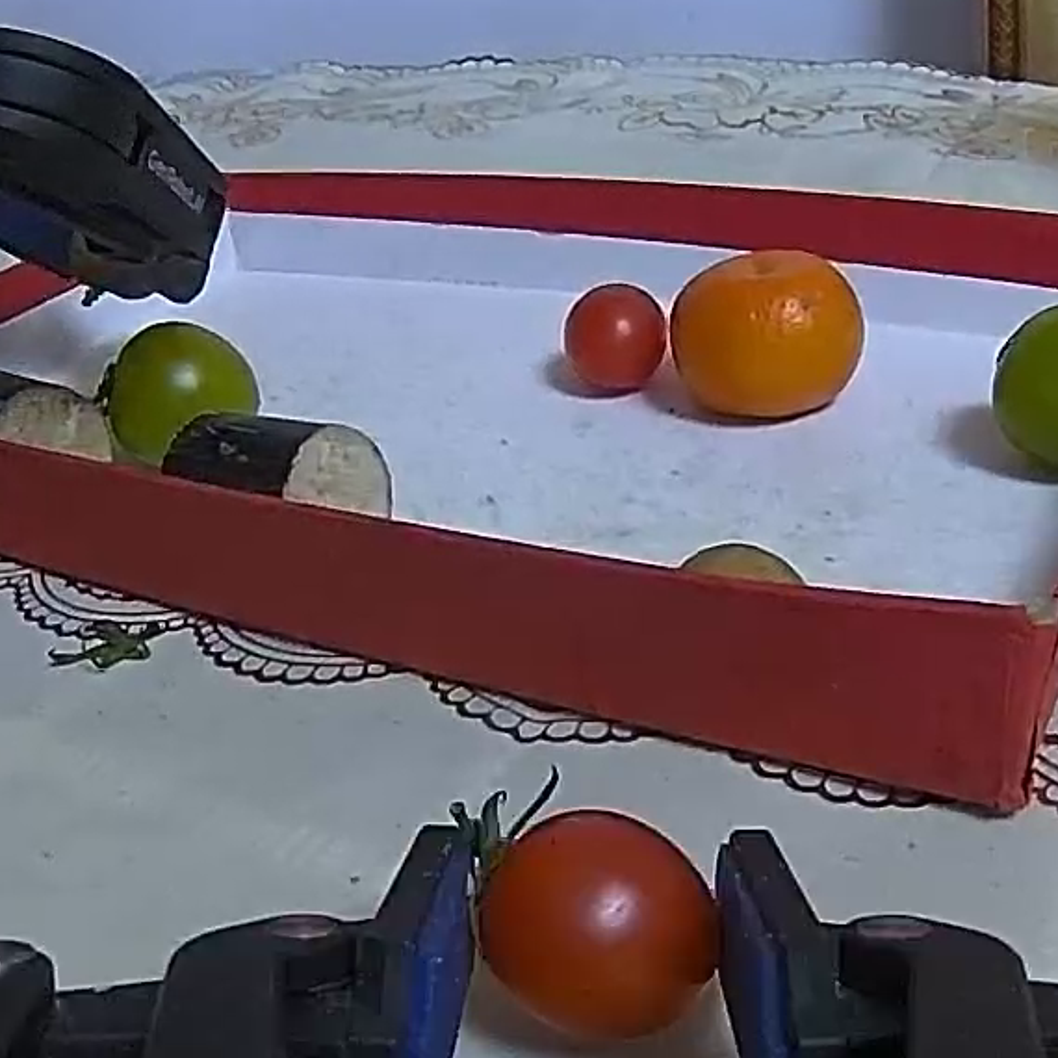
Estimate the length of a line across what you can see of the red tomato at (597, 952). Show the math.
Actual span ≈ 2.4 cm
Edge pixels: (597, 810), (597, 1044)
Span in the image = 1044 - 810 = 234 px
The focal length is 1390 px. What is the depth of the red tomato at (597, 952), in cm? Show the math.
Distance from the camera = focal length · actual span / span in the image = 1390 · 2.4 / 234 = 14.3 cm
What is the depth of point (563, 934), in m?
0.13
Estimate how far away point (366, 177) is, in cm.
43.2
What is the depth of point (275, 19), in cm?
110.7
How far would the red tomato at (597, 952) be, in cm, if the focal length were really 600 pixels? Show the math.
Distance from the camera = focal length · actual span / span in the image = 600 · 2.4 / 234 = 6.2 cm
